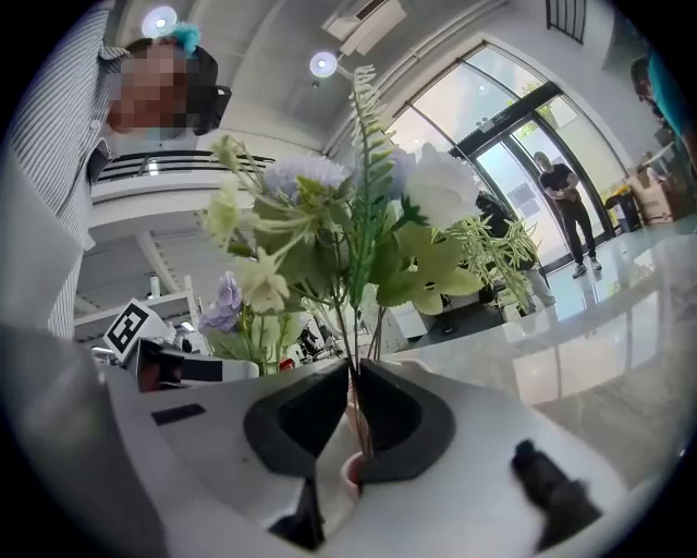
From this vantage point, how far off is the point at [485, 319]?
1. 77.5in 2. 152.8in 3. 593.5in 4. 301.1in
1
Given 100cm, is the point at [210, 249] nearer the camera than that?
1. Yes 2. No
2
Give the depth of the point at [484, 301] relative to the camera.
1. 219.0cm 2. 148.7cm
1
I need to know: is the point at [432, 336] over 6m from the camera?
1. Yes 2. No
2
